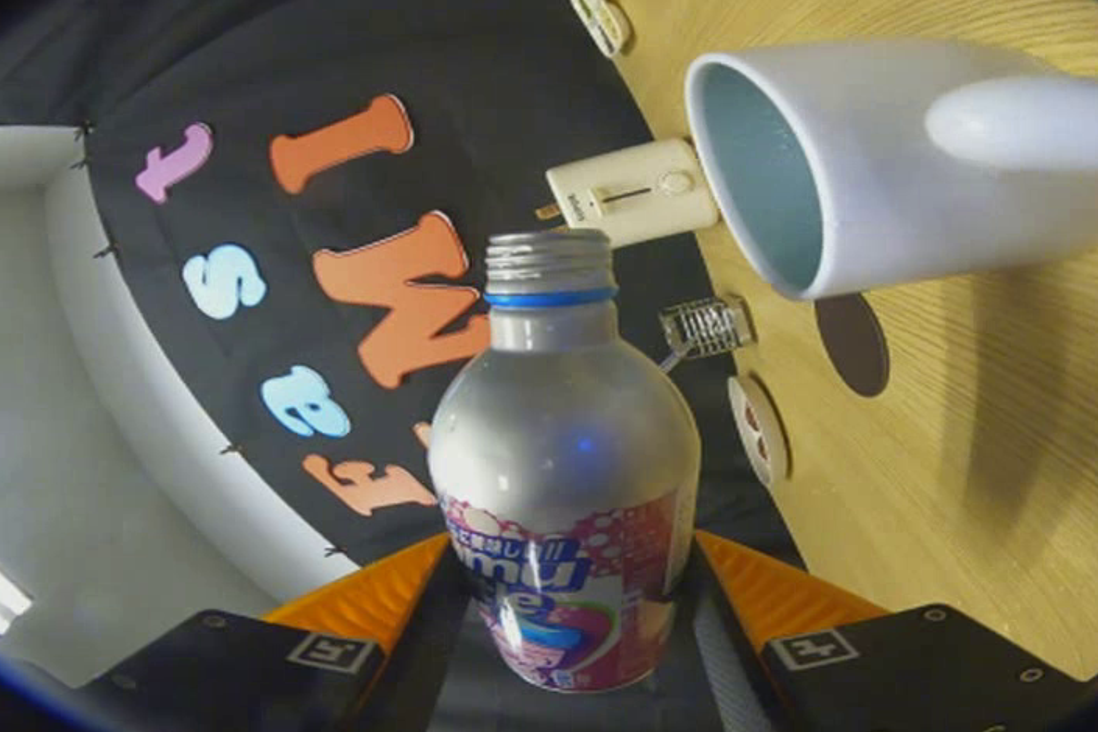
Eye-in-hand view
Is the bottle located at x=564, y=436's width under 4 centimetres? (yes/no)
no

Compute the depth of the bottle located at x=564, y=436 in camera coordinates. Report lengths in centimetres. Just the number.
10.0

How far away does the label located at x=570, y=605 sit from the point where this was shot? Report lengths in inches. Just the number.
4.3

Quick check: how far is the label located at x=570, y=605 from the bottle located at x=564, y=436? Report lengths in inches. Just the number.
1.9

